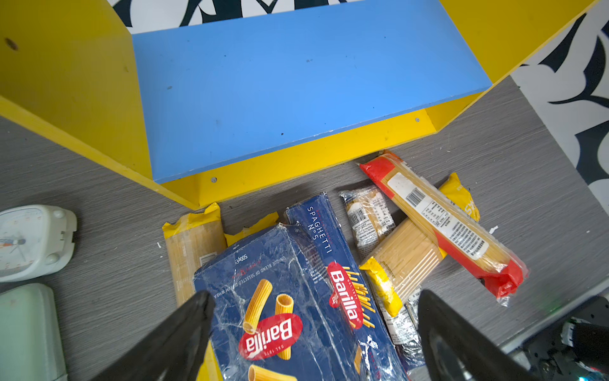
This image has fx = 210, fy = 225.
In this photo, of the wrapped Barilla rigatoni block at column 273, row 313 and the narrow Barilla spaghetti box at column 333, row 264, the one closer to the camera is the wrapped Barilla rigatoni block.
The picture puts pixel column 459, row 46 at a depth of 0.351m.
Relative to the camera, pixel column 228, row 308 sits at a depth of 0.259m.
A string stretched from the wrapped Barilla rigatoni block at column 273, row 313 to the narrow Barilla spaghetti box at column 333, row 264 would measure 0.101m.
